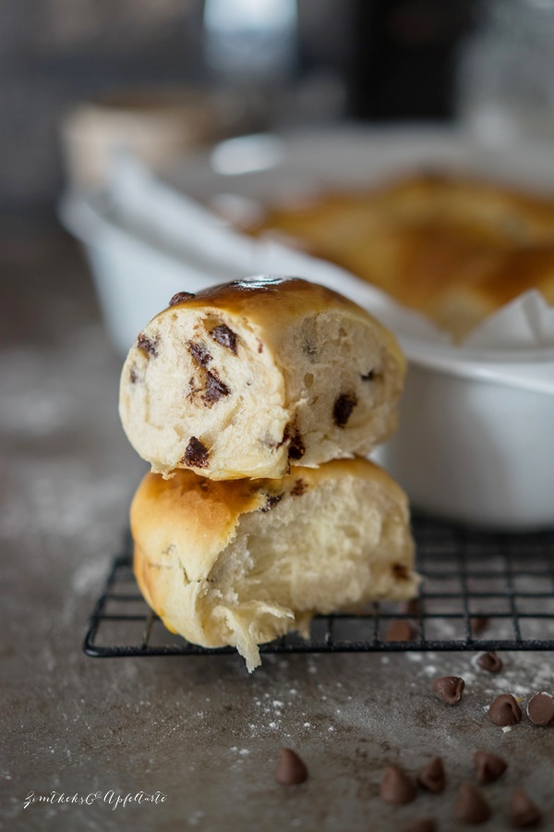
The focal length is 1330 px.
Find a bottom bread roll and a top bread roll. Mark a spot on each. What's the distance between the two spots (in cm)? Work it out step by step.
Bottom bread roll: at (270, 550), depth ≈ 35.9 cm
Top bread roll: at (258, 380), depth ≈ 33.9 cm
Difference across the image ≈ 4.5 cm
Depth difference = 35.9 − 33.9 = 2.0 cm
Straight-line distance = √(difference across the image² + depth difference²) = √(4.5² + 2.0²) = 4.9 cm
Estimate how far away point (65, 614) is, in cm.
40.0
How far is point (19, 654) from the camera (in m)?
0.38
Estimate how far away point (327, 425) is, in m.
0.35
